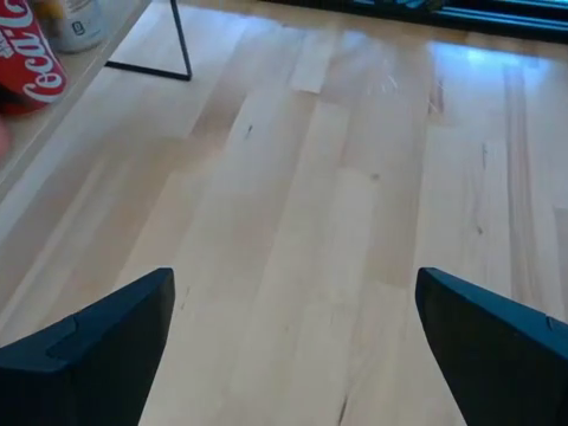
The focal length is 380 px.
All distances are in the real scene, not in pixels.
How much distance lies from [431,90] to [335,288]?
31.3 cm

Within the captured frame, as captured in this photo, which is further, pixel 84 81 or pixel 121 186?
pixel 121 186

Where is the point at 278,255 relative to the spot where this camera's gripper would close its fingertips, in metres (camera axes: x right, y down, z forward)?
(-0.008, 0.023, 0.282)

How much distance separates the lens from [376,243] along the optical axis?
404 millimetres

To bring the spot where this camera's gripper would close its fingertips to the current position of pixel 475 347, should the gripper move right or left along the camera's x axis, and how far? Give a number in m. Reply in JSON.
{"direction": "right", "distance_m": 0.038}

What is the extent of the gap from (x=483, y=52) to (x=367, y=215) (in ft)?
1.103

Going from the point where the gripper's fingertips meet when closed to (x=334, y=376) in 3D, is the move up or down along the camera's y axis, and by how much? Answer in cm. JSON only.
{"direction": "down", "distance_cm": 12.3}

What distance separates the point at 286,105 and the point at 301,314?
0.896 ft

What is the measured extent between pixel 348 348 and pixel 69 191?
1.138 feet

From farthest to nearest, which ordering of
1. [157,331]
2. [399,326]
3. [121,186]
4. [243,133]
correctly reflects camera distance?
[243,133] > [121,186] > [399,326] > [157,331]

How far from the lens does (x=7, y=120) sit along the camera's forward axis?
28.0cm

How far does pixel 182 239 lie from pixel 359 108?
281 millimetres

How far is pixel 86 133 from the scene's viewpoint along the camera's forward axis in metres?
0.469

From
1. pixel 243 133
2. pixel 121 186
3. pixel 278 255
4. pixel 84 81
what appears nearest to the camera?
pixel 84 81

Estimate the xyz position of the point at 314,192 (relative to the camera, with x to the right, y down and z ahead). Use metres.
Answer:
(0.033, -0.023, 0.433)

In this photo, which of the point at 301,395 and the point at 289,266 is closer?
the point at 301,395

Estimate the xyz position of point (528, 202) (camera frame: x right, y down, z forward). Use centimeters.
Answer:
(26.6, -1.1, 43.7)

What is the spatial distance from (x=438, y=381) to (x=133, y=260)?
12.08 inches

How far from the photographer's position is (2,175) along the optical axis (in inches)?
10.15

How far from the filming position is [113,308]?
0.075m

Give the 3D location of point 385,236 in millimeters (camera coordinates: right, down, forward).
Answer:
(105, 24, 408)

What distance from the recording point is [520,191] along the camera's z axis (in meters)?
0.445

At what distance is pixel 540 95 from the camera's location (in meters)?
0.525

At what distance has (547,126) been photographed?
0.497m

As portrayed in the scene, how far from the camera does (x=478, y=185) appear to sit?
447 mm

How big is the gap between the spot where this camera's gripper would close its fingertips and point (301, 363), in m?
0.256
